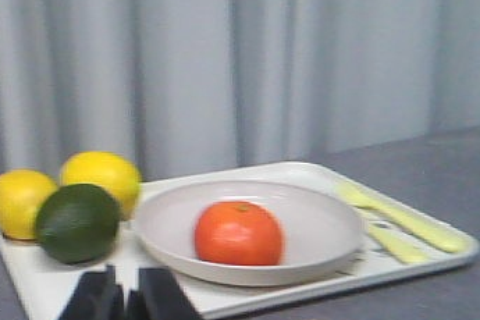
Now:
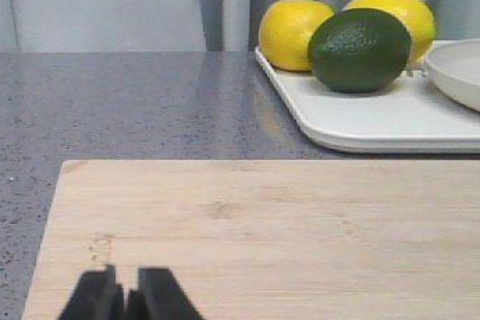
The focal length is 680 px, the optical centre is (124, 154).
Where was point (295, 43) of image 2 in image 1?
[22, 219]
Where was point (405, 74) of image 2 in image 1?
[123, 228]
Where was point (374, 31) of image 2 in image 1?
[87, 210]
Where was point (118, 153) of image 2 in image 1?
out of view
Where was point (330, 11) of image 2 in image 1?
[50, 184]
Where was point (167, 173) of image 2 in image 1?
out of view
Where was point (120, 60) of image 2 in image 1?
out of view
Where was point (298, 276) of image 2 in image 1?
out of view
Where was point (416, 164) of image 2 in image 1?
out of view
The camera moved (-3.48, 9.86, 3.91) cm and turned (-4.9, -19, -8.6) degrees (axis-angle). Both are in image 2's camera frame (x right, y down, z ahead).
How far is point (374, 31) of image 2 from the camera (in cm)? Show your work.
Match in image 1: (87, 210)
Lens distortion: small
With the camera's turn undone = (87, 210) rotated by (4.9, 19, 8.6) degrees = (313, 163)
Parallax in y = 163 - 31 = 132 px
Pixels from centre = 163 - 154 = 9 px
Depth = (focal length * move down - pixels from centre * move ahead) / parallax = (680 * 9.86 - 9 * 3.91) / 132 = (6704.8 - 35.19) / 132 = 6669.61 / 132 = 50.5 cm
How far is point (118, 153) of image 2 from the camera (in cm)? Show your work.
Match in image 1: out of view, so can't triangulate
Depth by eye ~ 43.2 cm
